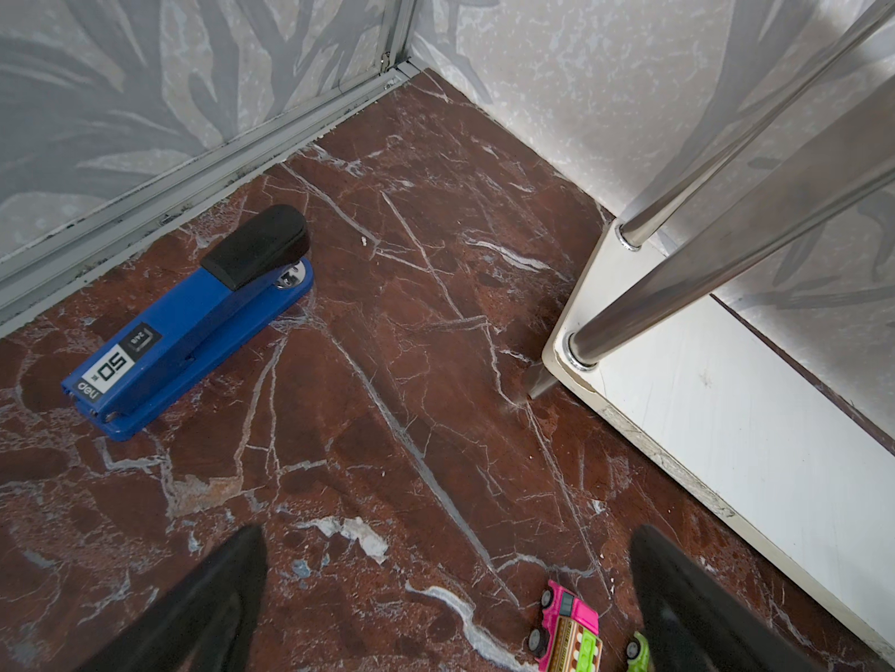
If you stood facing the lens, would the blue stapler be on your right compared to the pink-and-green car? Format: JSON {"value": "yes"}
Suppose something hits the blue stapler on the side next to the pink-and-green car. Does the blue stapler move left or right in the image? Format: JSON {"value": "left"}
